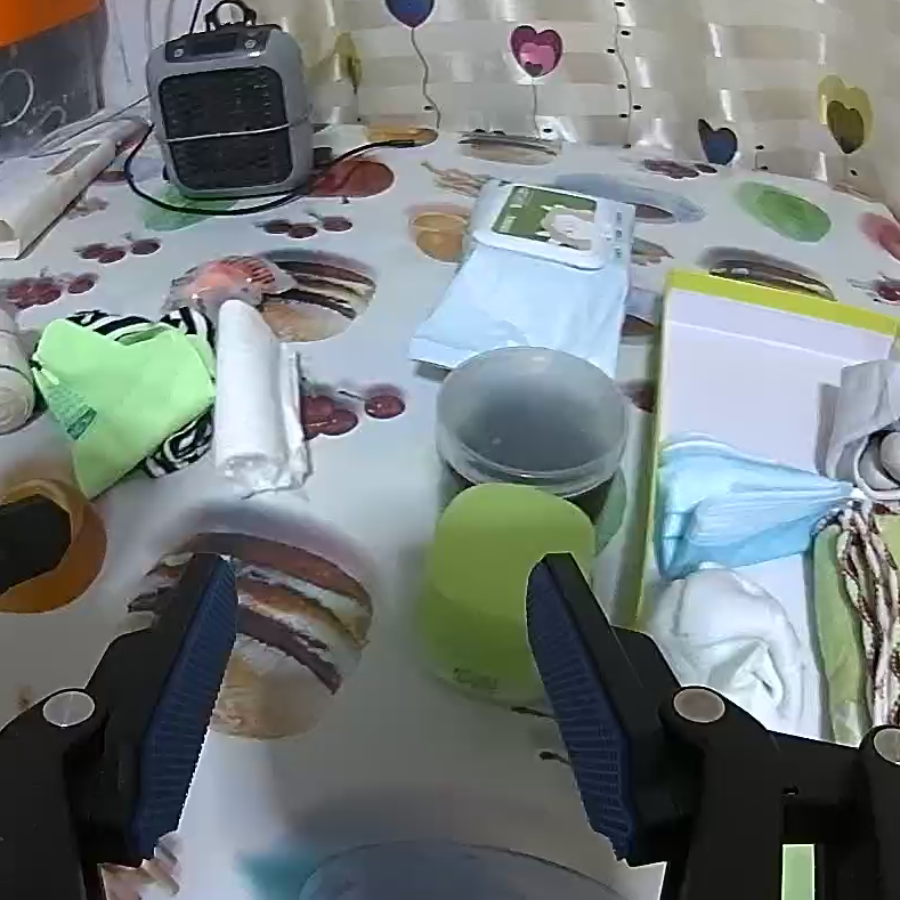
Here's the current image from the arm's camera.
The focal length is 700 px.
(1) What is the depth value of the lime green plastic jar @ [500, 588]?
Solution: 18.8 cm
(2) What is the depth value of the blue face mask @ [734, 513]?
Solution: 23.0 cm
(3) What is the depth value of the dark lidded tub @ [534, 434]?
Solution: 23.5 cm
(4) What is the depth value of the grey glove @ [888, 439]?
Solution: 23.7 cm
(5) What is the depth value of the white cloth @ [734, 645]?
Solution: 17.0 cm
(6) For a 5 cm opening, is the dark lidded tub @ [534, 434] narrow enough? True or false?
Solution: False
